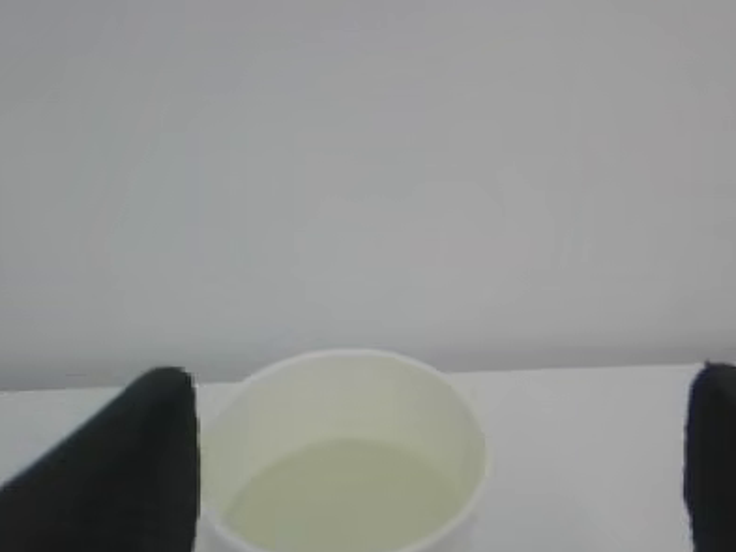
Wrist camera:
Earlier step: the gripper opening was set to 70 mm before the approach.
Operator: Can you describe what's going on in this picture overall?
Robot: An open, off-white container sits on a white surface in front of a plain grey background. Two dark gripper fingers show at the left and right edges, one on each side of the container.
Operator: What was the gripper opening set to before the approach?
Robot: 70 mm
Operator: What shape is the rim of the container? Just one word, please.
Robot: Round
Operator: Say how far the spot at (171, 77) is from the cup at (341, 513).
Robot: Around 223 mm
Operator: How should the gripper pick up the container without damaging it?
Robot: Center the fingers on either side of it and close them gently so the walls aren't crushed.
